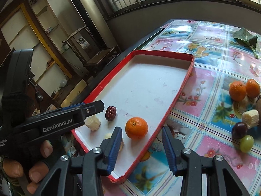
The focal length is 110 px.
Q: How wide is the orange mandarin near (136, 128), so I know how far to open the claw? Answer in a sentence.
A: My estimate is 3.6 cm.
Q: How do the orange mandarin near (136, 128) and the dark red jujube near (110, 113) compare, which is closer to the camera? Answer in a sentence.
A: Pretty sure it's the orange mandarin.
